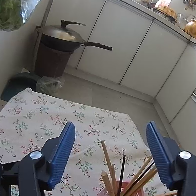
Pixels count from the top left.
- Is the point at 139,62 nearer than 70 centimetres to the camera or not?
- No
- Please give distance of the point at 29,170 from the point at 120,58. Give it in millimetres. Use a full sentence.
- In the real scene, the point at 29,170 and the point at 120,58 are separated by 1247 millimetres, point to point.
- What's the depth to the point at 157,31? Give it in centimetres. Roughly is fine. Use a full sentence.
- The z-distance from the camera to the point at 157,31 is 111 centimetres.
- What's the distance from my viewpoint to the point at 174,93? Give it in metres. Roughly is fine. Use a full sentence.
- The camera is separated from the point at 174,93 by 1.20 metres.
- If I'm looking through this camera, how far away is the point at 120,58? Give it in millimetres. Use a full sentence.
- In camera coordinates, the point at 120,58 has a depth of 1240 millimetres.
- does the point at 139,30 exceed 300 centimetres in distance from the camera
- No
